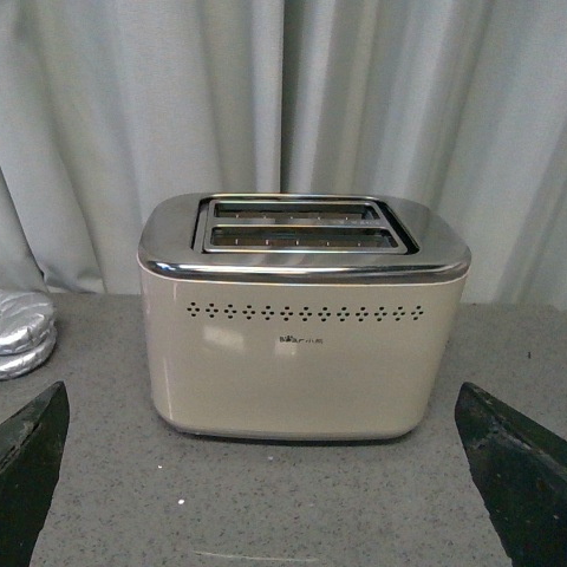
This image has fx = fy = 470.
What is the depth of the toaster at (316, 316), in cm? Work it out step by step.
Physical size ≈ 23.2 cm
Edges: (144, 316), (453, 316)
Apparent size = 453 - 144 = 309 px
Distance from the camera = focal length * physical size / apparent size = 470 * 23.2 / 309 = 35.3 cm
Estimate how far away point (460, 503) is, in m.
0.364
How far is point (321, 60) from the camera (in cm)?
49.0
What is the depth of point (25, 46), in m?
0.474
